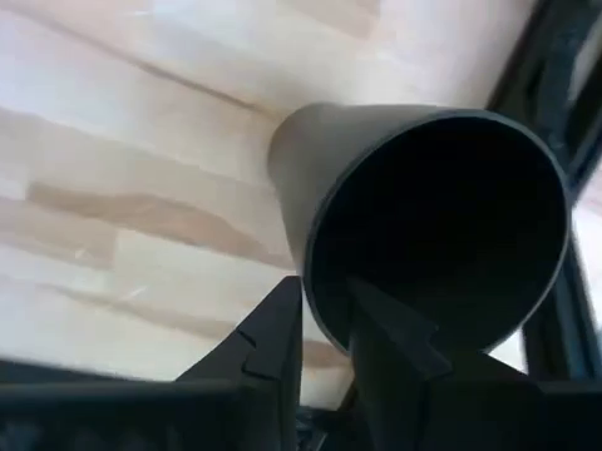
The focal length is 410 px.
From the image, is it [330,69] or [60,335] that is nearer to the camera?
[330,69]

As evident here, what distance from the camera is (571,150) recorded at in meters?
0.237

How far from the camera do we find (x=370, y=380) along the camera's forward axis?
0.087m

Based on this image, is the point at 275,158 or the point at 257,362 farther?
the point at 275,158

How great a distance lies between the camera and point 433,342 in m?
0.072

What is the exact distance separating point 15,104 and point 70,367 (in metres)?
0.153

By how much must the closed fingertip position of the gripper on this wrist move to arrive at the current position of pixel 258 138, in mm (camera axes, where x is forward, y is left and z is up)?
(105, 31, 65)

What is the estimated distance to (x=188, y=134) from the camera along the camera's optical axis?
0.207 meters

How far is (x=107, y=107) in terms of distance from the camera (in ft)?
0.641

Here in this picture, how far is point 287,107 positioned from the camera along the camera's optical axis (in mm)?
212

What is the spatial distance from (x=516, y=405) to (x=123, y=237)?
213 mm

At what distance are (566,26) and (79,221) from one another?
0.876ft

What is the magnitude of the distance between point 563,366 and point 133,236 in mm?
208

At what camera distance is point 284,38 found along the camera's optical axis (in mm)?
200

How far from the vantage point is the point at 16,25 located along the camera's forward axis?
177 millimetres

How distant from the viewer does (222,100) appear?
0.672 feet

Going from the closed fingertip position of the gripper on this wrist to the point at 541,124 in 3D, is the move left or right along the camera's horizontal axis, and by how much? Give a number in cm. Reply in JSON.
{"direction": "right", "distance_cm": 11.4}

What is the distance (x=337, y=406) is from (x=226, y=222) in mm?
160

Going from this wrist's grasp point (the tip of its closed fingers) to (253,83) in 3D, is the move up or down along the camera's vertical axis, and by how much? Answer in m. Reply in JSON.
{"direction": "up", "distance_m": 0.090}

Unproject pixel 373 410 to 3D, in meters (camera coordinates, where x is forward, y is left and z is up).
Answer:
(0.087, -0.015, -0.039)

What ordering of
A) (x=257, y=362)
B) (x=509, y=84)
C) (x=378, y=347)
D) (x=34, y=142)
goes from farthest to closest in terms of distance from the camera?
(x=509, y=84) → (x=34, y=142) → (x=378, y=347) → (x=257, y=362)

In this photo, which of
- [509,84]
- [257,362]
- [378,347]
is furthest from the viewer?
[509,84]

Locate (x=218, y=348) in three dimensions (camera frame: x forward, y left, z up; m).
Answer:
(0.067, 0.014, -0.020)

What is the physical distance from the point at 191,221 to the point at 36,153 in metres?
0.081

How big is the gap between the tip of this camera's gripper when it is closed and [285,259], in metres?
0.136

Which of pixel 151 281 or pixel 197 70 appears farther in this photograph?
pixel 151 281

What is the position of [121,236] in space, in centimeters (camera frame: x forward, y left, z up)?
(21.9, 9.8, -0.6)
